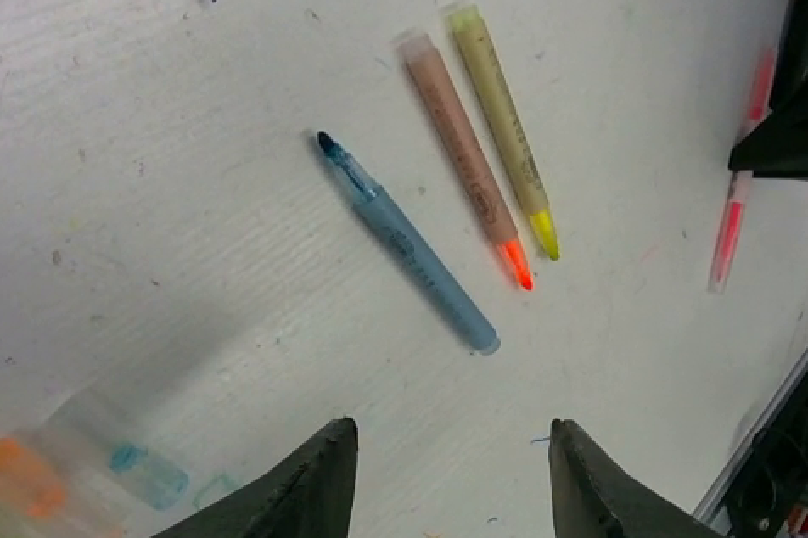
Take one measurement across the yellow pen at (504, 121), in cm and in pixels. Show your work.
Real span ≈ 10.5 cm
Edge pixels: (460, 6), (558, 257)
Span in pixels = √((558 − 460)² + (257 − 6)²) = 269 px
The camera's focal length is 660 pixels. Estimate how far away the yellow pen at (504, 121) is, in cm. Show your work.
Depth = focal length × real span / span in pixels = 660 × 10.5 / 269 = 25.8 cm
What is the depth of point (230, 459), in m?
0.205
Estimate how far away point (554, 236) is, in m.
0.279
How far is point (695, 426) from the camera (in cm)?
39.2
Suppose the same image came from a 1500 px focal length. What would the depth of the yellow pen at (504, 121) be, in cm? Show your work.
Depth = focal length × real span / span in pixels = 1500 × 10.5 / 269 = 58.6 cm
